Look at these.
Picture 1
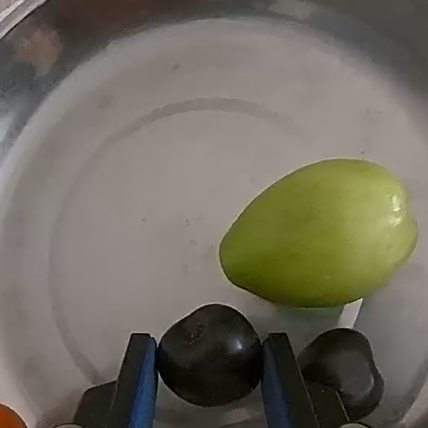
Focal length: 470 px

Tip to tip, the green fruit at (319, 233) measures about 5.2 centimeters.
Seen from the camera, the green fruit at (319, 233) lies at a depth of 11.2 centimeters.
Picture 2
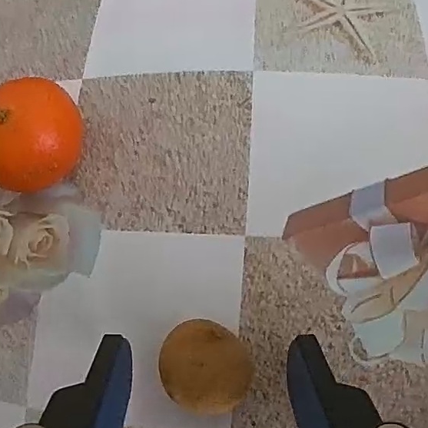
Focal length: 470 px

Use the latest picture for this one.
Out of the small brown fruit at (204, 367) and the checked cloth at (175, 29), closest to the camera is the small brown fruit.
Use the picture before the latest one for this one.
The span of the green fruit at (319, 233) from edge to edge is 3.7 centimeters.
